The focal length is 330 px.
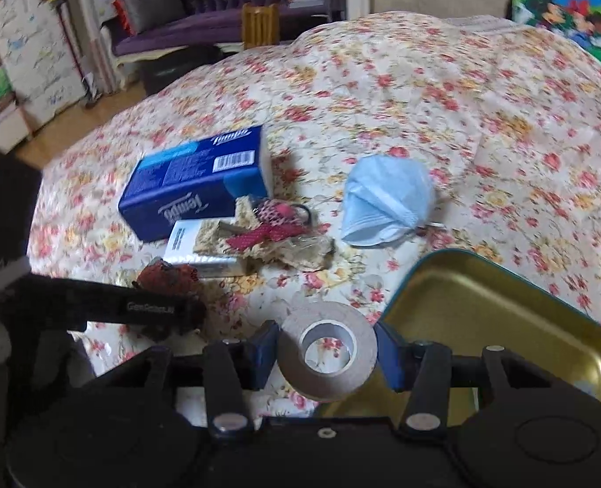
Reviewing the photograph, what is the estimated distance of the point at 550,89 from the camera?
0.347m

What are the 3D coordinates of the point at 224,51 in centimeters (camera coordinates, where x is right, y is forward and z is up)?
(-37.3, 130.7, 89.1)

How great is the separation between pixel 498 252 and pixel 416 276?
0.345 feet

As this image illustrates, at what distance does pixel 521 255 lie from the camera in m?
0.251

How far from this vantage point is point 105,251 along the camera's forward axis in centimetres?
33.8

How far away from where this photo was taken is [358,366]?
119 mm

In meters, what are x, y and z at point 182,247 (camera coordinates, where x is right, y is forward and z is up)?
(-0.105, 0.277, -0.003)

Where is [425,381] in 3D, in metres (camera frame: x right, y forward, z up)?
(0.029, 0.069, -0.033)

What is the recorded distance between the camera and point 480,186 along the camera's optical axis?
31.4 cm

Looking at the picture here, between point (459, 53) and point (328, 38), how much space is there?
0.767ft

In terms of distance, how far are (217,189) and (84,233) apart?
0.214 metres

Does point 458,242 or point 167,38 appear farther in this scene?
point 167,38

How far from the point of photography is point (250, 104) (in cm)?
49.0

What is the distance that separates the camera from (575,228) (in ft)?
0.889

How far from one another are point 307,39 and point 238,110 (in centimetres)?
21.6

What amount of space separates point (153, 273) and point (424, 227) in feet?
0.746

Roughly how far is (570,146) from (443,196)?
0.685 ft

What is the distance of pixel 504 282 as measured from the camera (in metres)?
0.204

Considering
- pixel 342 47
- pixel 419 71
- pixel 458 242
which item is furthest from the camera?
pixel 342 47

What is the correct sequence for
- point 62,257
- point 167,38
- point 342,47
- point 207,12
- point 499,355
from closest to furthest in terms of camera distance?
point 499,355
point 62,257
point 342,47
point 167,38
point 207,12

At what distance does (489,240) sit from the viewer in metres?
0.264

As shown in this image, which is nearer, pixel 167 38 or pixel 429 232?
pixel 429 232

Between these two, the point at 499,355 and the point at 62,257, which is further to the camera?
the point at 62,257
